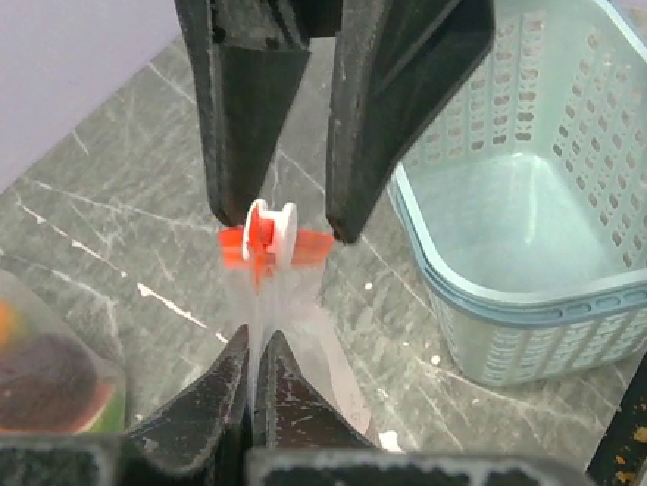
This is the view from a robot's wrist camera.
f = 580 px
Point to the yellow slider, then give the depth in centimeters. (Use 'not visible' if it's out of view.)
not visible
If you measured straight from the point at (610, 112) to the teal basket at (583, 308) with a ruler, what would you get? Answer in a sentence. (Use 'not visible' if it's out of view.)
The distance of the point at (610, 112) from the teal basket at (583, 308) is about 22.7 centimetres.
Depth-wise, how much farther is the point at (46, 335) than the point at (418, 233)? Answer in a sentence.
Along the optical axis, the point at (46, 335) is offset behind the point at (418, 233) by 8.8 centimetres.
